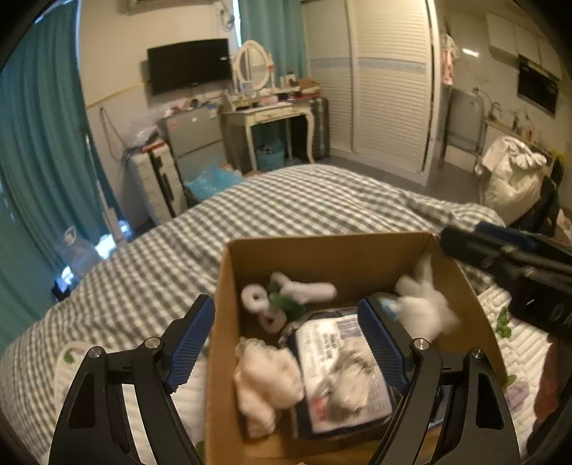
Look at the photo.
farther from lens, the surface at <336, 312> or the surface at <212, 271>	surface at <212, 271>
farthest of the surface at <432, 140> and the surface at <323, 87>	surface at <323, 87>
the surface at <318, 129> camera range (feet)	6.6
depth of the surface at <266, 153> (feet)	5.8
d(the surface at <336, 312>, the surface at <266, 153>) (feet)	5.9
